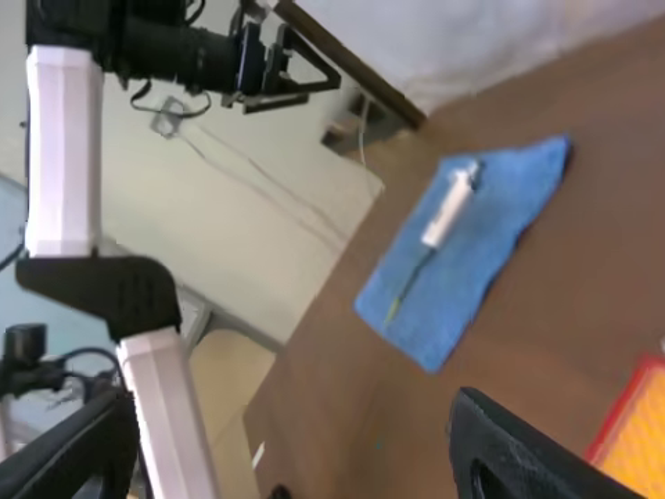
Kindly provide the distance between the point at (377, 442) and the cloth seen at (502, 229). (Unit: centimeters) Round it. 29 cm
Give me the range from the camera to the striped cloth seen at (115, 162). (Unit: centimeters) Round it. The camera can't see the striped cloth from here.
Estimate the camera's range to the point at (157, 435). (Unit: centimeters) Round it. 39 cm
